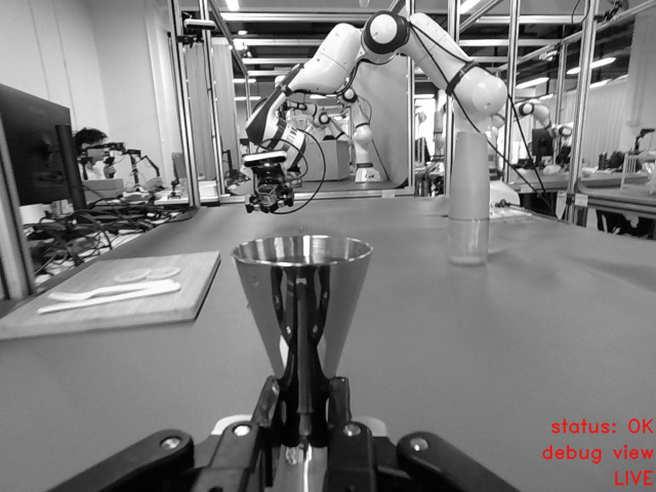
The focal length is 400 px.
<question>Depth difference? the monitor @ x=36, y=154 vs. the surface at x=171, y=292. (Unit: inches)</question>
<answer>Around 22.8 in</answer>
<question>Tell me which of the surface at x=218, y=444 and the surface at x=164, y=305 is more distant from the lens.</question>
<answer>The surface at x=164, y=305</answer>
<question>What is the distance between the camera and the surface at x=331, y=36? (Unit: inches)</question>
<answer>Around 40.3 in</answer>
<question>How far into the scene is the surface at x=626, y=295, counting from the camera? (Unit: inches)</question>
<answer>Around 21.0 in</answer>
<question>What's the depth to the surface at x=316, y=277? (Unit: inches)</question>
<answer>Around 4.4 in</answer>
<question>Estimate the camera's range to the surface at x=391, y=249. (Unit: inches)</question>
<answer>Around 33.8 in</answer>
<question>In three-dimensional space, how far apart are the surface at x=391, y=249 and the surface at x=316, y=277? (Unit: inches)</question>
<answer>Around 29.8 in</answer>
